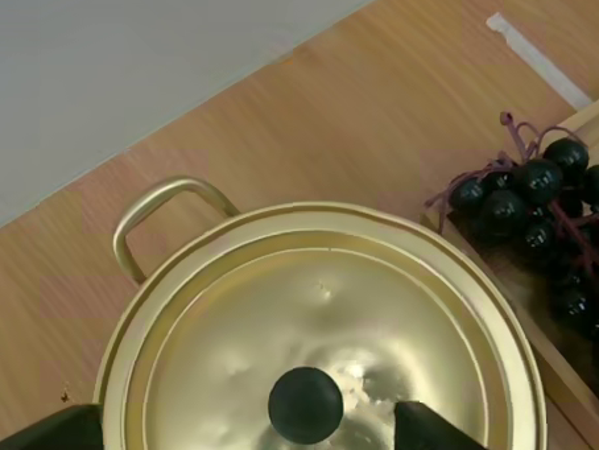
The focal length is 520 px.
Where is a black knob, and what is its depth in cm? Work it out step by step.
Pixel: (306, 399)
Opposite edges: (305, 367), (305, 444)
Size in the image = 444 - 367 = 77 px
Real size ≈ 2.5 cm
Distance from the camera = focal length × real size / size in the image = 520 × 2.5 / 77 = 16.9 cm
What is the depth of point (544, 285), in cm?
26.0
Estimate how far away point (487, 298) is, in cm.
20.0
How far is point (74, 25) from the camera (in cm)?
34.9
